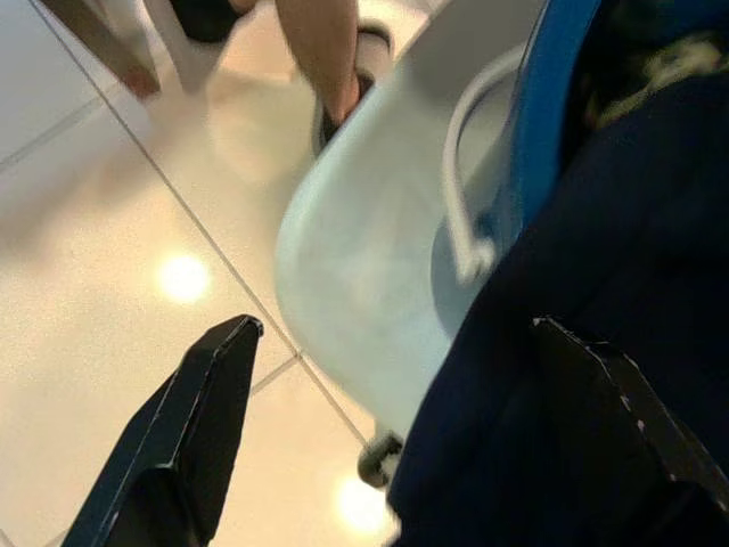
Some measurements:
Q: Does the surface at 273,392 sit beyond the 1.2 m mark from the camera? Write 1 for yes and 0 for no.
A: 0
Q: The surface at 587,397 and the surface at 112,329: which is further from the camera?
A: The surface at 112,329 is farther.
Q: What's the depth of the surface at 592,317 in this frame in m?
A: I'd say 0.123 m.
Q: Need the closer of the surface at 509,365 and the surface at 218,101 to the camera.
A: The closer one is the surface at 509,365.
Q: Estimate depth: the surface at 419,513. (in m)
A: The camera is 0.111 m from the surface at 419,513.
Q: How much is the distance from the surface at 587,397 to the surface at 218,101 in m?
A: Straight line: 0.834 m.
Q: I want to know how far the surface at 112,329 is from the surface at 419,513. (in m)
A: My estimate is 0.777 m.
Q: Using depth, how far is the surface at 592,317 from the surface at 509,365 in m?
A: It's about 0.029 m.
